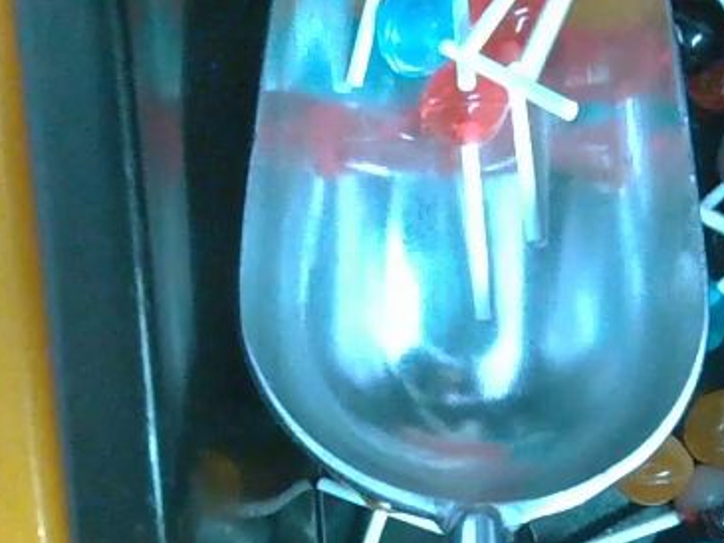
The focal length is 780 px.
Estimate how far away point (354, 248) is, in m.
0.11
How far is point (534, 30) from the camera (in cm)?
11.4
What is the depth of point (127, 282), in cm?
6.6
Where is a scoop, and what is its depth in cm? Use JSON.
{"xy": [479, 423], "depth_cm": 10.2}
